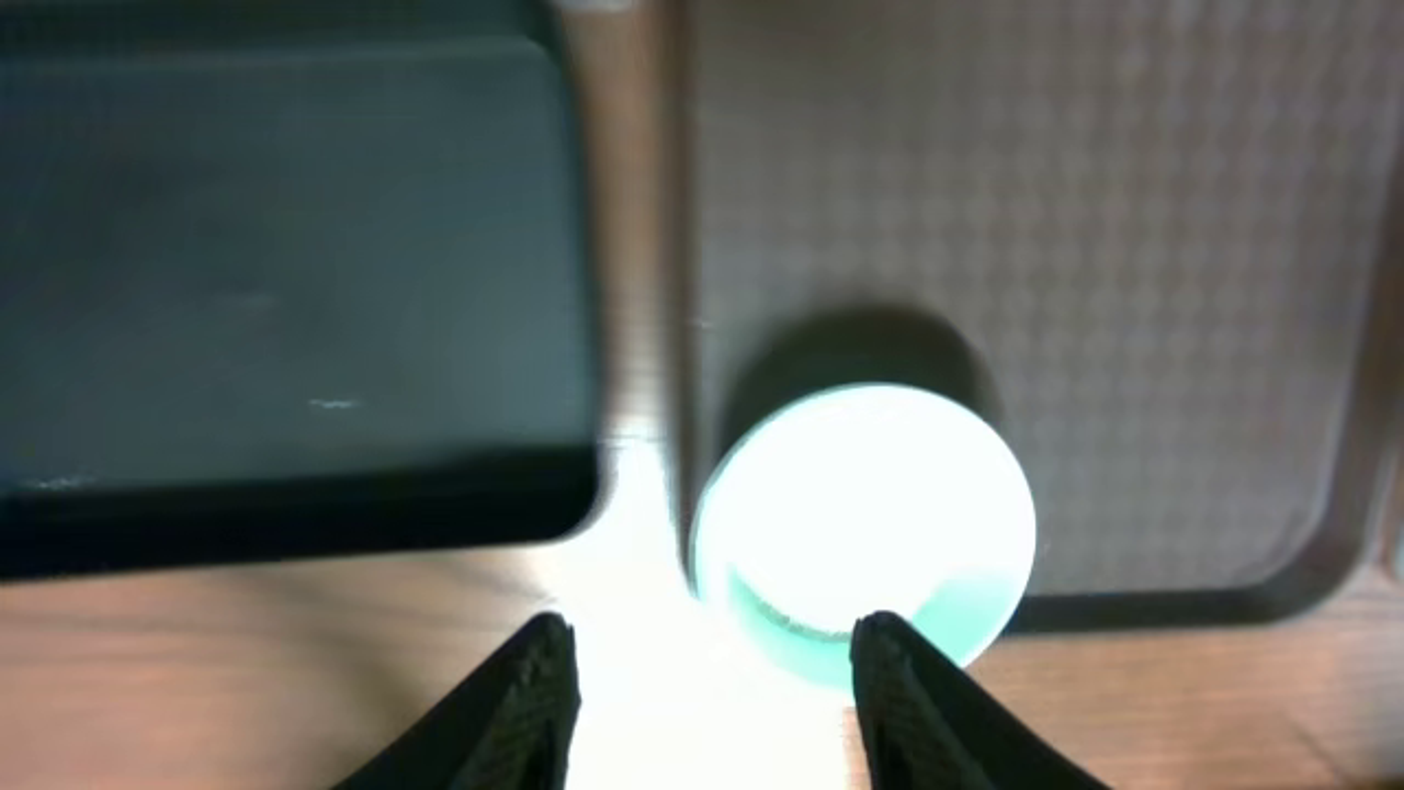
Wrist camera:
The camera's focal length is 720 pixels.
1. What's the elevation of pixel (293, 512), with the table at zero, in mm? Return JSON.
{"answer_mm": 0}
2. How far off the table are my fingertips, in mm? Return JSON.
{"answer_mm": 191}
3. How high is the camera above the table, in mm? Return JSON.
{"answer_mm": 276}
